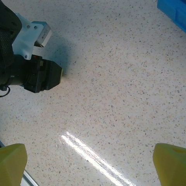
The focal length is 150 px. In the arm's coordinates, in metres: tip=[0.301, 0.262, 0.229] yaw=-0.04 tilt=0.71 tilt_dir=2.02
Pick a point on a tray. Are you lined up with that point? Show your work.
Tray: pixel (180, 15)
Where the gripper would land if it went straight down: (132, 128)
Error right in the picture: about 0.090 m
Error up in the picture: about 0.179 m
Picture right, in the arm's axes = (cos(yaw), sin(yaw)) = (cos(-0.04), sin(-0.04)) = (0.999, -0.040)
Picture up, in the arm's axes = (-sin(yaw), cos(yaw)) = (0.040, 0.999)
Move = error right * picture right + error up * picture up = 0.090 * (0.999, -0.040) + 0.179 * (0.040, 0.999) = (0.097, 0.175) m
Goal = tip + move = (0.301, 0.262) + (0.097, 0.175) = (0.398, 0.437) m
Length of the move = sqrt(0.097^2 + 0.175^2) = 0.200 m
Lined up (within 0.02 m)? 0.200 >= 0.02, so no
